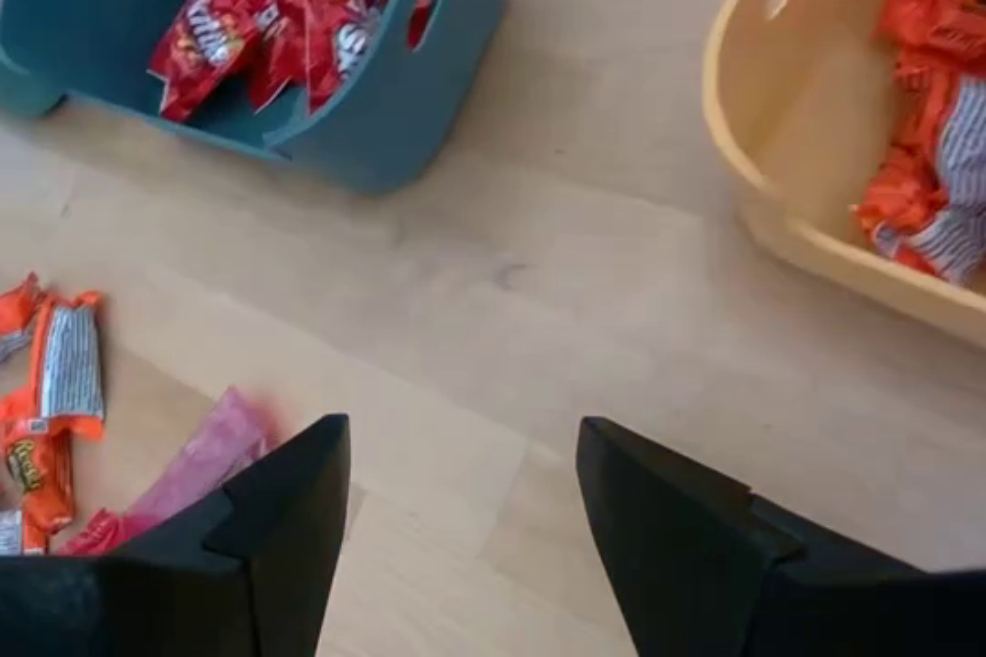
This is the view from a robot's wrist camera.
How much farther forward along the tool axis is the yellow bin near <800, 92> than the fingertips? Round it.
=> about 0.11 m
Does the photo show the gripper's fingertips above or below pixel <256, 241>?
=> below
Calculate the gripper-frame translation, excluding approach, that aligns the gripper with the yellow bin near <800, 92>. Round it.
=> 0.11 m to the right, 0.06 m up
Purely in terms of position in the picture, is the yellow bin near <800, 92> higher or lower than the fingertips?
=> higher
